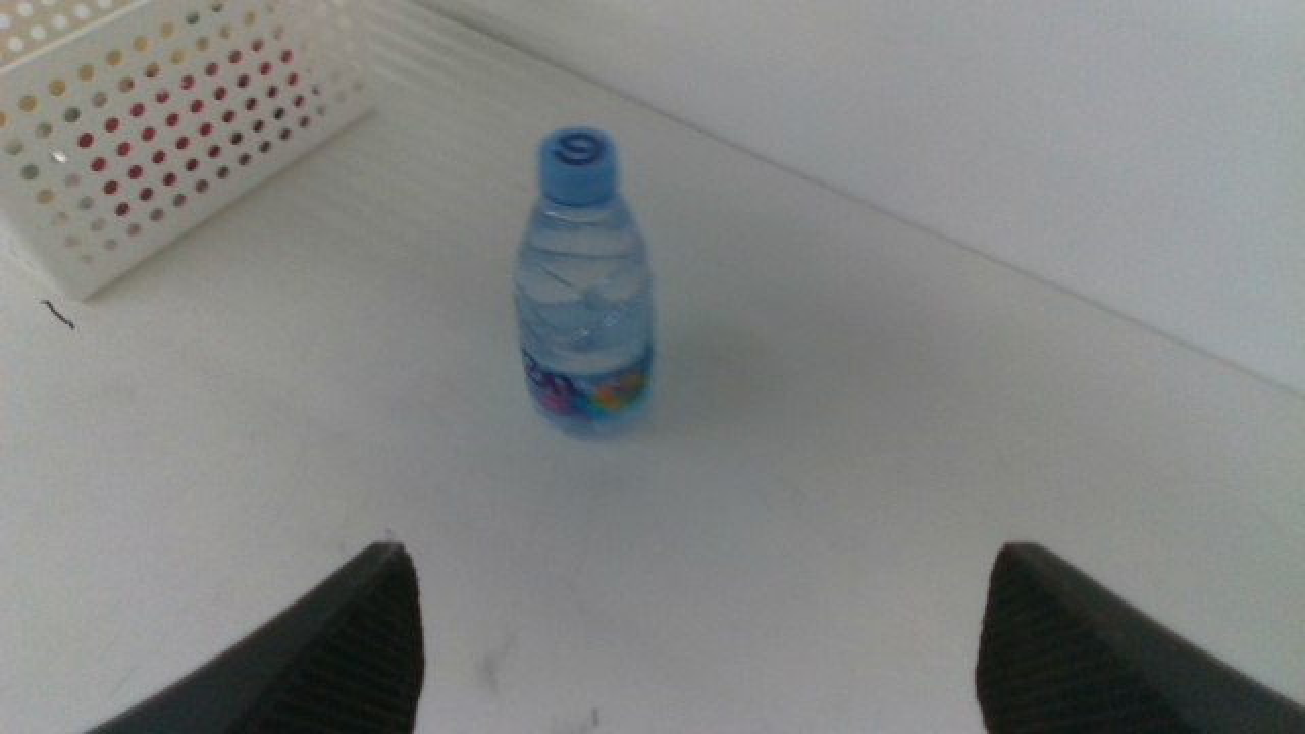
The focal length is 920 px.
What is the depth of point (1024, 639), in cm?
10.6
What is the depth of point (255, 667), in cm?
8.5
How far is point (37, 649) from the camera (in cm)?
39.6
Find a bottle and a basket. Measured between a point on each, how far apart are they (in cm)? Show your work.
Bottle: at (582, 255), depth ≈ 37.6 cm
Basket: at (170, 94), depth ≈ 48.3 cm
Difference across the image ≈ 24.2 cm
Depth difference = 48.3 - 37.6 = 10.7 cm
Total distance = √(difference across the image² + depth difference²) = √(24.2² + 10.7²) = 26.5 cm
